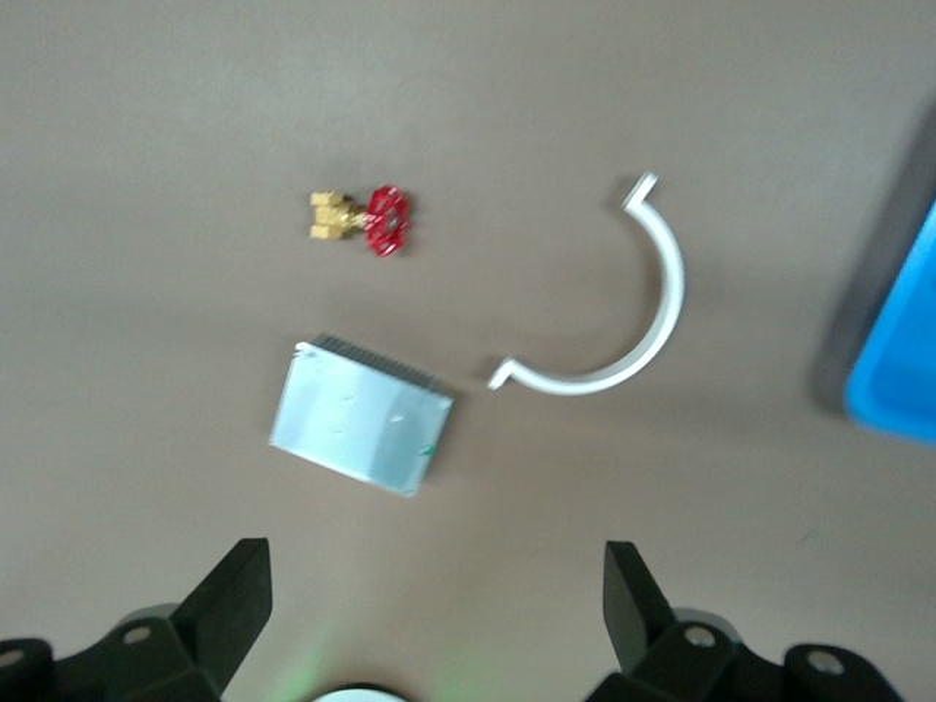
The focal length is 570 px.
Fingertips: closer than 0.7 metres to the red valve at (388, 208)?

Yep

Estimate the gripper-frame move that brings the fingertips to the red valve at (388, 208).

Left: 0.051 metres / up: 0.148 metres / forward: 0.260 metres

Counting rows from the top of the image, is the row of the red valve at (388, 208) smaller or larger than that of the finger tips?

Smaller

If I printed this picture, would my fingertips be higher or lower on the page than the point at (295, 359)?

Lower

